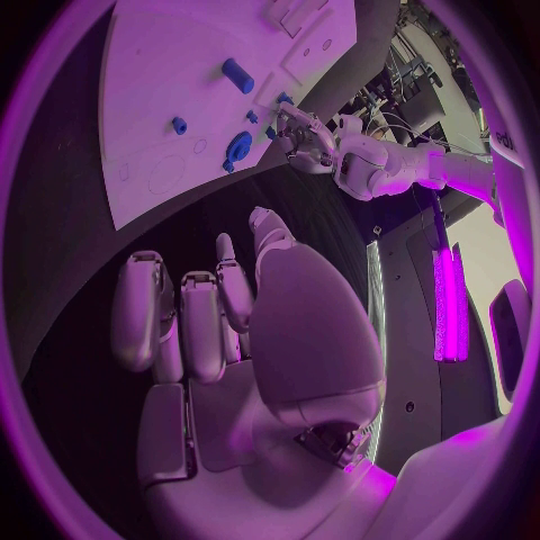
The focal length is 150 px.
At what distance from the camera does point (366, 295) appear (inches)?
73.1 inches

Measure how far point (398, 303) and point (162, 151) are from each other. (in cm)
214.0 centimetres

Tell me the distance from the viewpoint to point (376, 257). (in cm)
221.7 centimetres

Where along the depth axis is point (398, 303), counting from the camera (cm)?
136.8 centimetres

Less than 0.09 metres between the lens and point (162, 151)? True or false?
False

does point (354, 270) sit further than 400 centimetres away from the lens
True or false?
False

